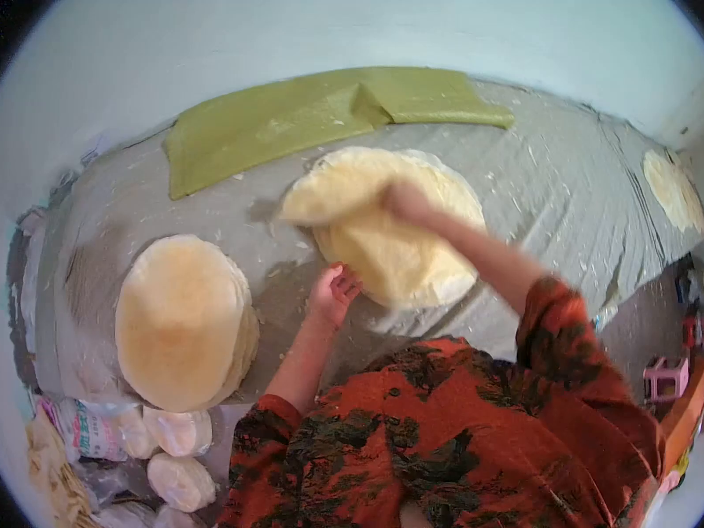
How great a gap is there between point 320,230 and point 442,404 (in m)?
0.465

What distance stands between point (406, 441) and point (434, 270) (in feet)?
1.337

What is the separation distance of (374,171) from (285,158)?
9.75 inches

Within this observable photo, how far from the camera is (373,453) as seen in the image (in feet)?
0.669

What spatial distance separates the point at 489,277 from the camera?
34.7 centimetres

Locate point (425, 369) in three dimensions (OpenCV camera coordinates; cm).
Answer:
(9.2, 13.2, 31.3)

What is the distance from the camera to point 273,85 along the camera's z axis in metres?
0.670

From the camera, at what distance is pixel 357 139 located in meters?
0.694

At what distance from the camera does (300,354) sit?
1.300ft

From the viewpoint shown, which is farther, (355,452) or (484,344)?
(484,344)

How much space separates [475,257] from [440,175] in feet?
1.261

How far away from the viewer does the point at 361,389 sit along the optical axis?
0.309 meters

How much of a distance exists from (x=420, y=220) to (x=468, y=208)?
1.050ft

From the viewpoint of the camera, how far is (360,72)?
725 millimetres

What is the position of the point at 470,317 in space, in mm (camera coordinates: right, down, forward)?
(264, 118, 558)

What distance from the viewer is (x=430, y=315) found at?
557mm

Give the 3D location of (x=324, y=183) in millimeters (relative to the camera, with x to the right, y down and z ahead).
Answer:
(-67, -198, 641)

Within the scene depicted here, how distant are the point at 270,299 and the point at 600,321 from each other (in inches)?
53.80

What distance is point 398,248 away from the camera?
0.585m
